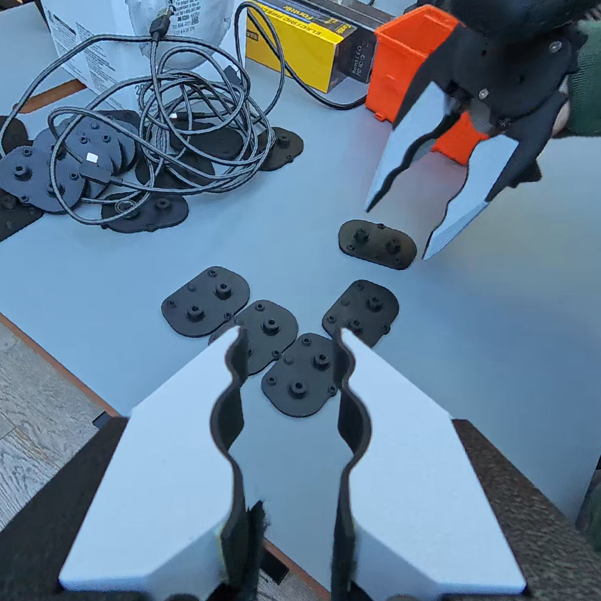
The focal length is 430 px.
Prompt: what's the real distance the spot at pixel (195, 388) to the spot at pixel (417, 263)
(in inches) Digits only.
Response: 12.8

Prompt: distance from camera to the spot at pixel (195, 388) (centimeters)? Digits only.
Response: 10.0

